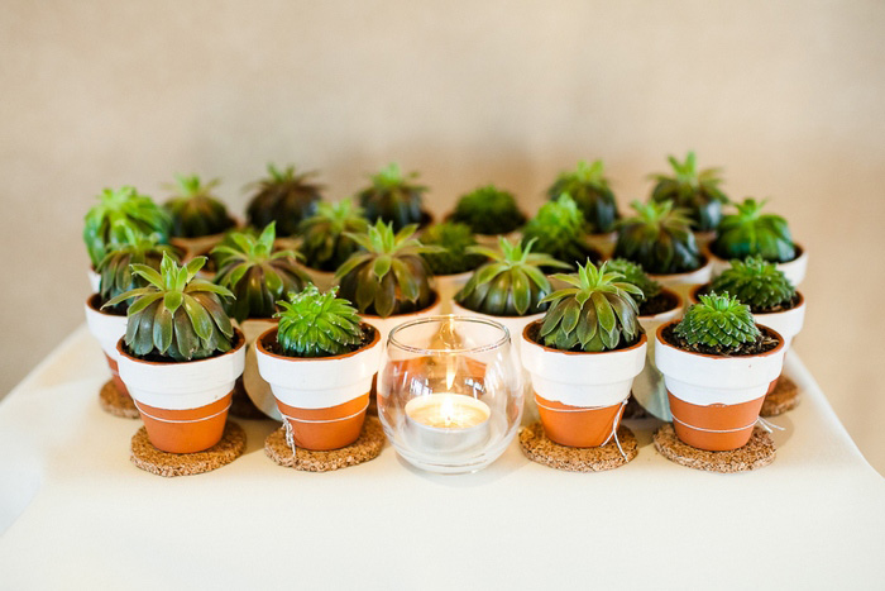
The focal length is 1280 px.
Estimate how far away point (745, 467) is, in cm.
60.1
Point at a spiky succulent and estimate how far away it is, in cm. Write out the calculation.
Position in the image: (176, 313)
Edges: (120, 294), (233, 335)
Span in the image = sqrt((233 - 120)^2 + (335 - 294)^2) = 120 px
True span: about 5.6 cm
Distance from the camera = focal length * true span / span in the image = 1280 * 5.6 / 120 = 59.7 cm
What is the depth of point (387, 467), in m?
0.615
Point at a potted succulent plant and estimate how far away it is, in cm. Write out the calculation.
Position in the image: (178, 356)
Edges: (166, 255), (189, 452)
Span in the image = sqrt((189 - 166)^2 + (452 - 255)^2) = 198 px
True span: about 9.3 cm
Distance from the camera = focal length * true span / span in the image = 1280 * 9.3 / 198 = 60.1 cm
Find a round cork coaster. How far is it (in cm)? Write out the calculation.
Position in the image: (330, 457)
Edges: (267, 456), (383, 444)
Span in the image = sqrt((383 - 267)^2 + (456 - 444)^2) = 117 px
True span: about 5.7 cm
Distance from the camera = focal length * true span / span in the image = 1280 * 5.7 / 117 = 62.4 cm
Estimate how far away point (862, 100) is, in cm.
81.5
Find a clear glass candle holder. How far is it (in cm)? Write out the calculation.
Position in the image: (449, 392)
Edges: (445, 317), (454, 472)
Span in the image = sqrt((454 - 445)^2 + (472 - 317)^2) = 155 px
True span: about 7.2 cm
Distance from the camera = focal length * true span / span in the image = 1280 * 7.2 / 155 = 59.5 cm
